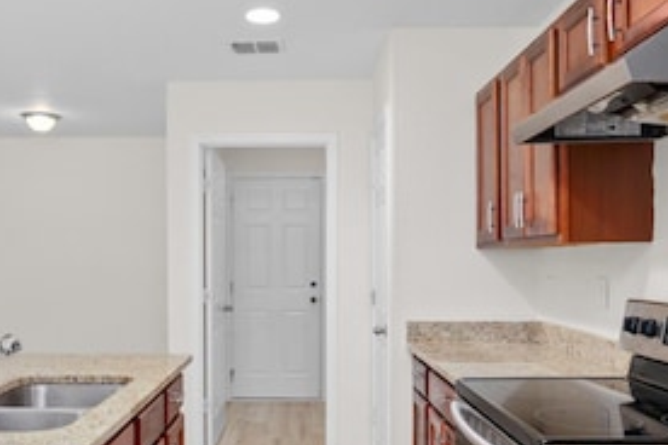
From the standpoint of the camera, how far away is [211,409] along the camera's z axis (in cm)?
470

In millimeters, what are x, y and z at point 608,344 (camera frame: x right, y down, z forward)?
(1032, 471, 2757)

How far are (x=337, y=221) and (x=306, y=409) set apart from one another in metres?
2.29

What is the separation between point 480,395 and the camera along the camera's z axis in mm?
2018

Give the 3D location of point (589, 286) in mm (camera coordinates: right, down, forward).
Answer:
(1043, 275, 3017)

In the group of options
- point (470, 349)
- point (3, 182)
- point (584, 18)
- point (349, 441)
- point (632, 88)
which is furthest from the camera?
point (3, 182)

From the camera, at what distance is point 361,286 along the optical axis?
4.60 meters

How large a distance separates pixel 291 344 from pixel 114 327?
1750 mm

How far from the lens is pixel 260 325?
666 centimetres

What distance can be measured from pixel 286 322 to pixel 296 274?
0.47 meters

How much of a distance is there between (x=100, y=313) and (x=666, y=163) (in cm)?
560

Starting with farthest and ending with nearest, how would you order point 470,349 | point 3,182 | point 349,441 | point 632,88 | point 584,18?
point 3,182 > point 349,441 > point 470,349 > point 584,18 > point 632,88

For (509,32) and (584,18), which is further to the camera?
(509,32)

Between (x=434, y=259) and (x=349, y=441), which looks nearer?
(x=434, y=259)

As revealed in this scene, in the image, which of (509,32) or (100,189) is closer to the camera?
(509,32)

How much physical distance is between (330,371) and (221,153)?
2.40 metres

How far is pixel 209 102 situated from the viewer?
4.67 m

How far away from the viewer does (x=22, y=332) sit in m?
6.69

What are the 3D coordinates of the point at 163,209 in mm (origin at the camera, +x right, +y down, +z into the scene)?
(-1651, -110, 6877)

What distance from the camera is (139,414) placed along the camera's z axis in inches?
83.3

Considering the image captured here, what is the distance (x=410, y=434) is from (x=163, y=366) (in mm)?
1350

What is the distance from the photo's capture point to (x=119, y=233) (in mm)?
6896

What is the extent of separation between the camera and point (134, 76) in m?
4.57
